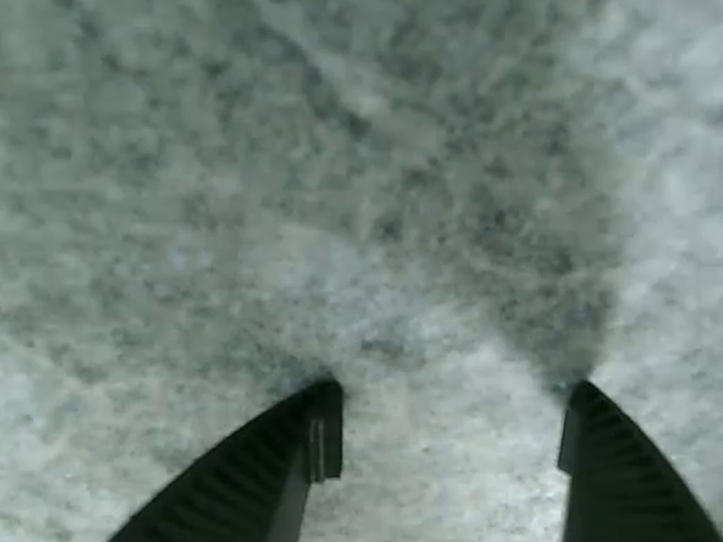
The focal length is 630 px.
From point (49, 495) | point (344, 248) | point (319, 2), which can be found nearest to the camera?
point (319, 2)

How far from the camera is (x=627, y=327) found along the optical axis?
10.8 cm

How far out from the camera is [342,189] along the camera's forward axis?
0.09m

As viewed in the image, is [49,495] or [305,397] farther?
[49,495]

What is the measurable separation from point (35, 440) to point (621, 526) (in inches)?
4.11

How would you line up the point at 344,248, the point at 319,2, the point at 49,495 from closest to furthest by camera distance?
the point at 319,2 → the point at 344,248 → the point at 49,495

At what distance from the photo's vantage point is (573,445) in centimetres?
10.7

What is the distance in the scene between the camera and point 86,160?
3.15 inches

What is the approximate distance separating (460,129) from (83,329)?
6.6cm

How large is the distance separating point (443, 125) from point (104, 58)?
0.132 ft

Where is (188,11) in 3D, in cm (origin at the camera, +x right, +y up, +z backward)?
(-1.9, 2.8, -6.9)

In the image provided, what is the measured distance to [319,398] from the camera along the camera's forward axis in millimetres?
110

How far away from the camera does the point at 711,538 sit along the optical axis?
81 mm

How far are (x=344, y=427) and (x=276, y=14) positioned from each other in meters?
0.08

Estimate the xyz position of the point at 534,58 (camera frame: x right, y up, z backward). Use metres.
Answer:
(0.020, 0.025, -0.074)

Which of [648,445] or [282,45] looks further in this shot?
[648,445]

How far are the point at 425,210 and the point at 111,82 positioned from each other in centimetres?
4.2

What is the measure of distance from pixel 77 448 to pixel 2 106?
74 mm

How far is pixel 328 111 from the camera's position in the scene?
77 millimetres

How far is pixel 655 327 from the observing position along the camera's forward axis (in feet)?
0.35

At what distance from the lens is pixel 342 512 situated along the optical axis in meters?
0.15

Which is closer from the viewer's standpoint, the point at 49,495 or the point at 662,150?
the point at 662,150

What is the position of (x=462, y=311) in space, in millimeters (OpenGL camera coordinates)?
(17, -7, -103)
